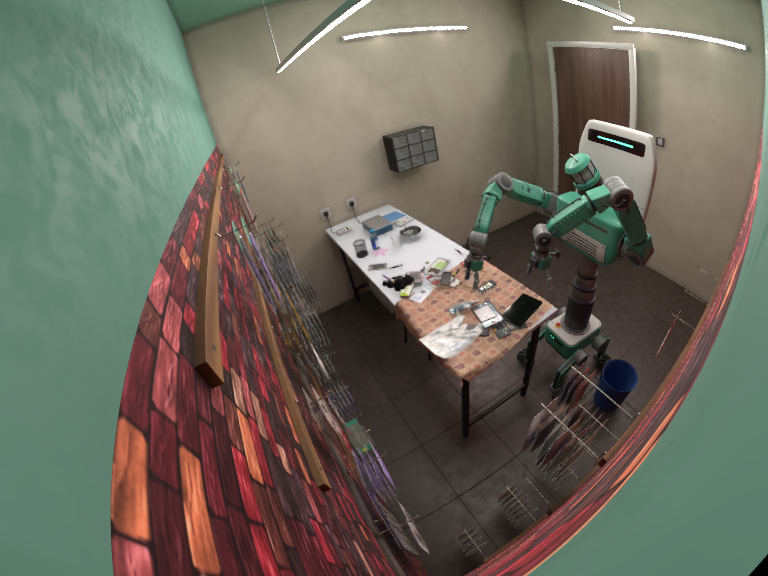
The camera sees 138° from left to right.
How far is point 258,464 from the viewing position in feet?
0.935

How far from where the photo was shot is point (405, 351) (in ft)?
7.768

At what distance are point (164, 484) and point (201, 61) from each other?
93.80 inches

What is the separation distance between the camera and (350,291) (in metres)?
2.971

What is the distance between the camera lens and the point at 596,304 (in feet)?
7.417

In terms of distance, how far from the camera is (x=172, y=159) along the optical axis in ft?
1.532

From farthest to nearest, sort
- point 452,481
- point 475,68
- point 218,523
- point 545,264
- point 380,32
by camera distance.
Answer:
point 475,68 → point 380,32 → point 452,481 → point 545,264 → point 218,523

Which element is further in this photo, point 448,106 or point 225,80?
point 448,106

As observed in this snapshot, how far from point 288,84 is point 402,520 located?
2819 mm

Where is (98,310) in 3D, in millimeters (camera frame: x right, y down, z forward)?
(-175, 14, 140)

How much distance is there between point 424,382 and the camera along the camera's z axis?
6.919 ft

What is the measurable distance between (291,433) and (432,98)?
271.3cm

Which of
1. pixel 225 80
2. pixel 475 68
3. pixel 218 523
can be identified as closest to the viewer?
pixel 218 523

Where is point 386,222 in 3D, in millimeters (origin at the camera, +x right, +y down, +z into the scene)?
(18, -473, 2275)

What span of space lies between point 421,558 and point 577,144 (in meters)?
3.460

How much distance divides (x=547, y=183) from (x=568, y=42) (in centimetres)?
168.5

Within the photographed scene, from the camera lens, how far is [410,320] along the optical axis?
149.7cm

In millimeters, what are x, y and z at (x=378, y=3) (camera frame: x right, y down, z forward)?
(-42, -2182, 1768)

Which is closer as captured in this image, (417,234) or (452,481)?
(452,481)

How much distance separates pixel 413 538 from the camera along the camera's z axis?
51.16 inches

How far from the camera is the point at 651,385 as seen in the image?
1564mm

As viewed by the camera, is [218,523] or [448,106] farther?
[448,106]

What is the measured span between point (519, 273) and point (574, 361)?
1.325 metres
